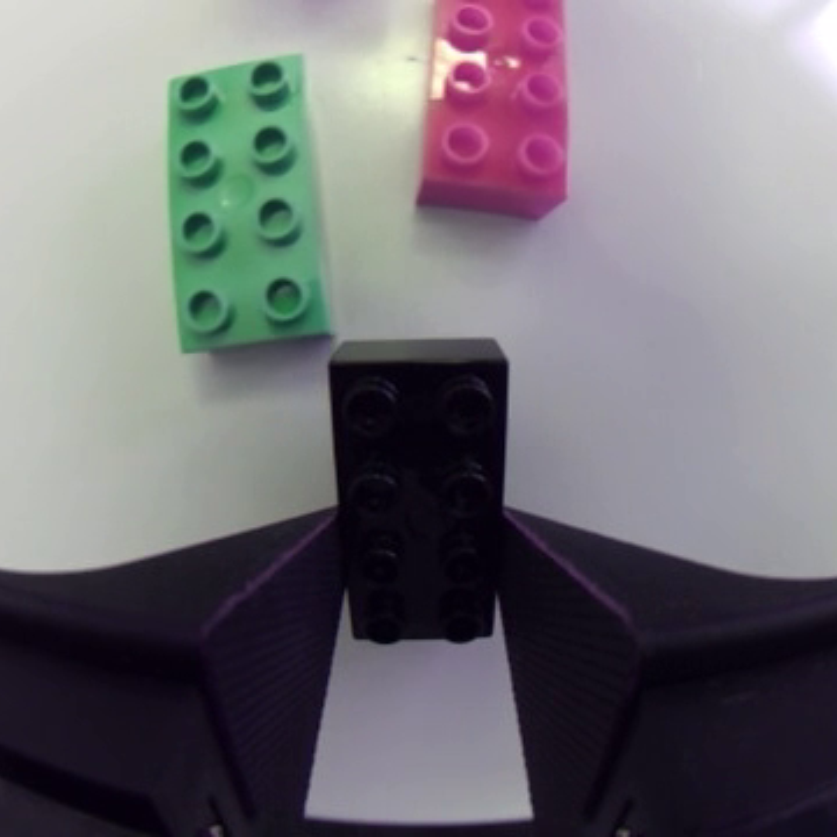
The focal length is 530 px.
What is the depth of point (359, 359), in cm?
9.4
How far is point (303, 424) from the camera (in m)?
0.122
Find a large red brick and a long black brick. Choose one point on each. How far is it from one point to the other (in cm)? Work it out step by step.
Large red brick: pixel (494, 105), depth ≈ 10.1 cm
Long black brick: pixel (421, 487), depth ≈ 9.7 cm
Gap across the image ≈ 7.9 cm
Depth gap = 10.1 − 9.7 = 0.4 cm
Straight-line distance = √(gap across the image² + depth gap²) = √(7.9² + 0.4²) = 7.9 cm
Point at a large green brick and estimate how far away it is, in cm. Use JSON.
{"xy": [249, 201], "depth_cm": 9.8}
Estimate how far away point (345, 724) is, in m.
0.127
